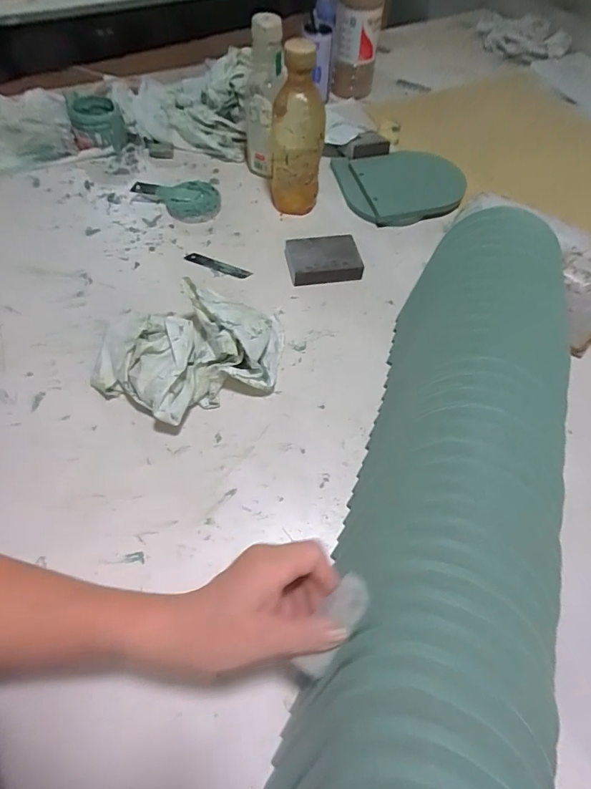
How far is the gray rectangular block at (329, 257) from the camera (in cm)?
59.8
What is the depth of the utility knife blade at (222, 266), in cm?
59.8
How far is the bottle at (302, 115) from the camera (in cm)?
58.3
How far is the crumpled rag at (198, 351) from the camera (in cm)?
48.4
